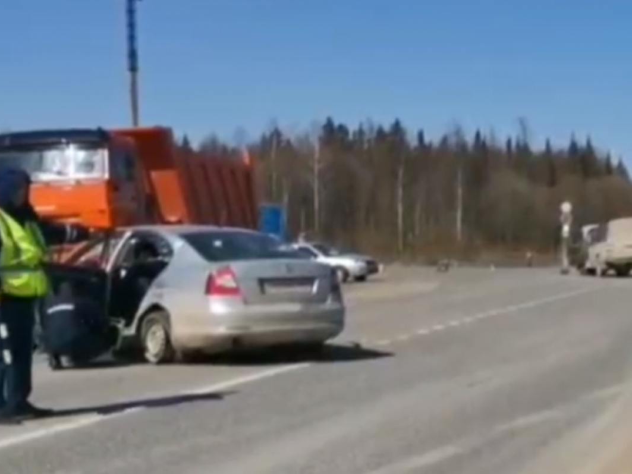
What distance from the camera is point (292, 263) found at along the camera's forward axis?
18.0 m

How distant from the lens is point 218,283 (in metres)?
17.6

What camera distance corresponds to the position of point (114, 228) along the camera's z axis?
20.9m

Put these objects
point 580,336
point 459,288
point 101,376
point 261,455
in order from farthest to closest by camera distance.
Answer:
point 459,288 > point 580,336 > point 101,376 > point 261,455

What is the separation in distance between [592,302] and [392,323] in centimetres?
932

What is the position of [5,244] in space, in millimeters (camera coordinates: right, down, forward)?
(-2315, 53, 12551)

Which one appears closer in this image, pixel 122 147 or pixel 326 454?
pixel 326 454

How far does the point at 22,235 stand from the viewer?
12692 mm

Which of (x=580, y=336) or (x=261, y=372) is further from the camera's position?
(x=580, y=336)

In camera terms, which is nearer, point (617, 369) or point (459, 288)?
point (617, 369)

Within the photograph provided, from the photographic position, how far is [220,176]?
33.1 m

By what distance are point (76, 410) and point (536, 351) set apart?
8163mm

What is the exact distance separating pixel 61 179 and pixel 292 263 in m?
8.73

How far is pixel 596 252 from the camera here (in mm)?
62017

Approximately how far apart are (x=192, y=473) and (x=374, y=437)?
209 centimetres

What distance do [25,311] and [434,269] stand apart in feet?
215

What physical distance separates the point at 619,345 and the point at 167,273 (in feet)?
22.0

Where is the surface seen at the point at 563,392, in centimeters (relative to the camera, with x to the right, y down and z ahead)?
(229, 144, 1558)

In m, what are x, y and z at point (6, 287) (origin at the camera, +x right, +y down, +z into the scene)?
(-2.29, 0.38, 12.49)

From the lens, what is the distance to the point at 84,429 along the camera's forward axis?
1241 centimetres

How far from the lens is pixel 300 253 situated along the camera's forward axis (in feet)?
63.1

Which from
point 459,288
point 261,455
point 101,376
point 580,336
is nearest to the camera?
point 261,455

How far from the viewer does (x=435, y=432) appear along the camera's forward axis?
40.9 ft
